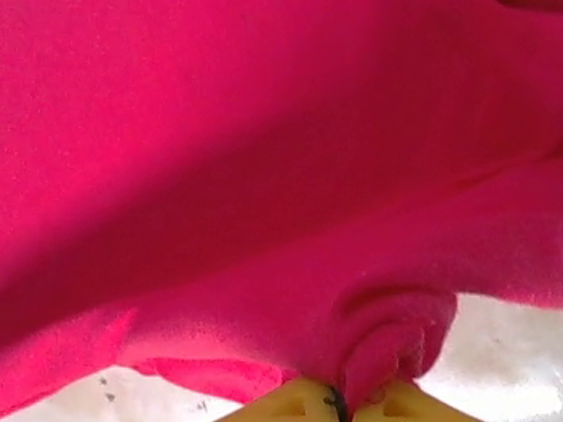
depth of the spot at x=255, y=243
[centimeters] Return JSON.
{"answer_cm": 27.4}
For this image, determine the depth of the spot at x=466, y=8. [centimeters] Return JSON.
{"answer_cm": 23.9}
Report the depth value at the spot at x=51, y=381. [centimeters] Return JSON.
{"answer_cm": 31.5}
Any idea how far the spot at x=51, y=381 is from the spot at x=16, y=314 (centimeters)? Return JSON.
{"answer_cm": 3.7}
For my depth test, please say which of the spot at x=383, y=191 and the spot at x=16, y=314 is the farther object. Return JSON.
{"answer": "spot at x=16, y=314"}
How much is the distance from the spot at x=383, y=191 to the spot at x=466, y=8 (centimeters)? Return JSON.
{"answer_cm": 8.0}
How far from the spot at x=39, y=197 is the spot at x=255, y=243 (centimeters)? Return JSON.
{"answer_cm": 11.4}
